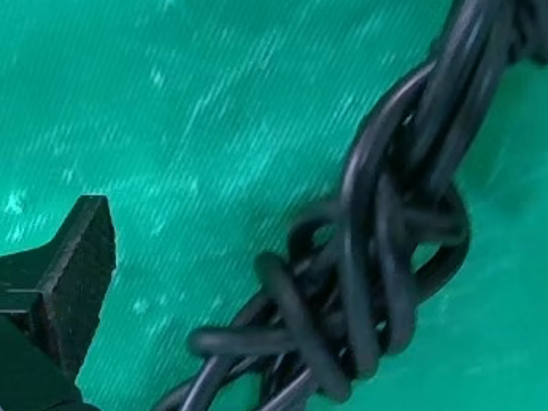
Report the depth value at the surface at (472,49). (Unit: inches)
5.0 inches
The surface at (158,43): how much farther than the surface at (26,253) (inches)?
1.1 inches
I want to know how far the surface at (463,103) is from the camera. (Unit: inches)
5.2 inches
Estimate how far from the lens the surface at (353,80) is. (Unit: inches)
6.5 inches
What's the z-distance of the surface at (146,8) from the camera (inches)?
6.2 inches
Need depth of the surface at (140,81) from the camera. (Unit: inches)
6.5 inches
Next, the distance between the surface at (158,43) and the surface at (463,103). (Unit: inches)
2.8 inches
